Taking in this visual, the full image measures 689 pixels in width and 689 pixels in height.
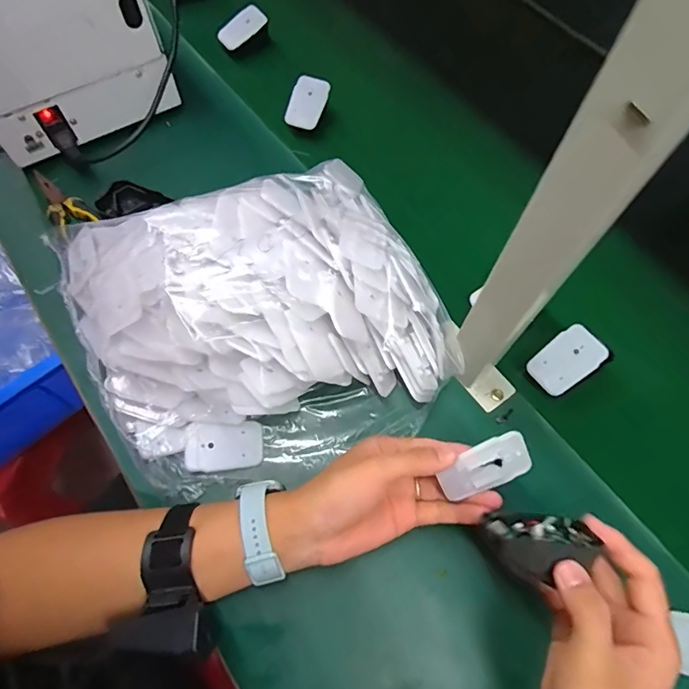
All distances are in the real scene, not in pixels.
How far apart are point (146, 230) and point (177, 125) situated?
0.260 metres

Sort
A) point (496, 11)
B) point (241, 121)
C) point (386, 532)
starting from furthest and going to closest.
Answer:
point (496, 11), point (241, 121), point (386, 532)

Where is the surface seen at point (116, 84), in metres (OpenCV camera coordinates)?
(-0.260, -0.297, 0.530)

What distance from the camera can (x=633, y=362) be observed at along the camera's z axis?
0.679 m

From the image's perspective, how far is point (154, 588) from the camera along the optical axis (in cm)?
32.8

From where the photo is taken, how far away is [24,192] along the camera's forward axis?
1.835 ft

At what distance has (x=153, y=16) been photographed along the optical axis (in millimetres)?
498

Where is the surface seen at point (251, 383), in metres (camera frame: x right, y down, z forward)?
(-0.084, 0.035, 0.418)

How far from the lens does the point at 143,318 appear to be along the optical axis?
1.276 feet

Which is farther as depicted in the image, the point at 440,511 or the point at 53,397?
the point at 53,397

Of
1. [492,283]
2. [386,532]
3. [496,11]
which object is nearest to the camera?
[492,283]

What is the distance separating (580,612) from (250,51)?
0.751m

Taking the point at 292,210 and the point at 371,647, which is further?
the point at 292,210

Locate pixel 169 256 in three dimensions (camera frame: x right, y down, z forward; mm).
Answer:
(-151, -76, 402)

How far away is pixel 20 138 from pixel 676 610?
78.3 cm

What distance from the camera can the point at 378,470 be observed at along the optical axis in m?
0.333

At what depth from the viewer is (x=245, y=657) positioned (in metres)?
0.356

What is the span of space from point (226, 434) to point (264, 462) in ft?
0.143

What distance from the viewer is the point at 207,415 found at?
421 mm

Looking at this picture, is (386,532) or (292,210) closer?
(386,532)

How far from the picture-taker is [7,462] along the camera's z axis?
661mm

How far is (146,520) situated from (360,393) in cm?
21.2

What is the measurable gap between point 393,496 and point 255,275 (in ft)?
0.696
